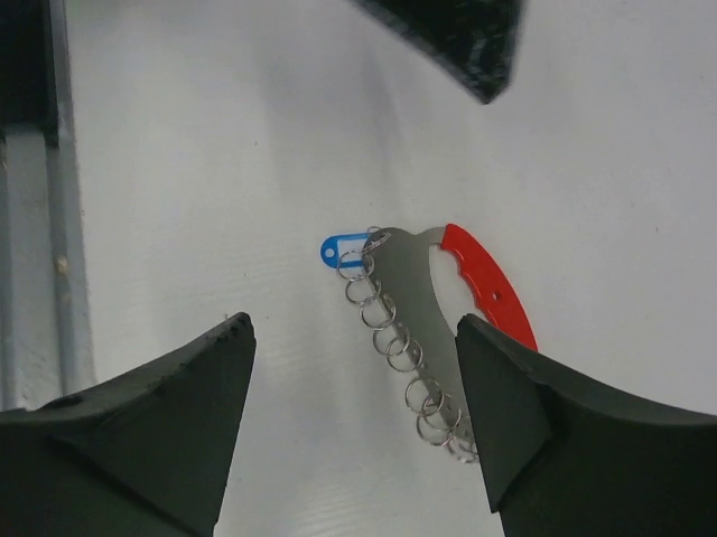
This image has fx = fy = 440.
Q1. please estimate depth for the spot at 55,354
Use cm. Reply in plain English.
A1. Measured from the camera, the spot at 55,354 is 24.8 centimetres away.

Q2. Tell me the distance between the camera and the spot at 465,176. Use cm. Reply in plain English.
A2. The z-distance from the camera to the spot at 465,176 is 32.6 centimetres.

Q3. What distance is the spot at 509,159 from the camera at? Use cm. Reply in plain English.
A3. The spot at 509,159 sits 33.7 centimetres from the camera.

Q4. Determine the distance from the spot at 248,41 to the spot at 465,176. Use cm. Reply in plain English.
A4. The spot at 465,176 lies at a distance from the spot at 248,41 of about 19.1 centimetres.

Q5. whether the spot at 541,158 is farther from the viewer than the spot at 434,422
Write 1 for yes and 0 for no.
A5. 1

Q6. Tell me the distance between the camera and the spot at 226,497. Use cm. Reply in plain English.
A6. The spot at 226,497 sits 24.1 centimetres from the camera.

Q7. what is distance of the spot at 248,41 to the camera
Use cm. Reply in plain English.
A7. The estimated depth of the spot at 248,41 from the camera is 32.3 centimetres.

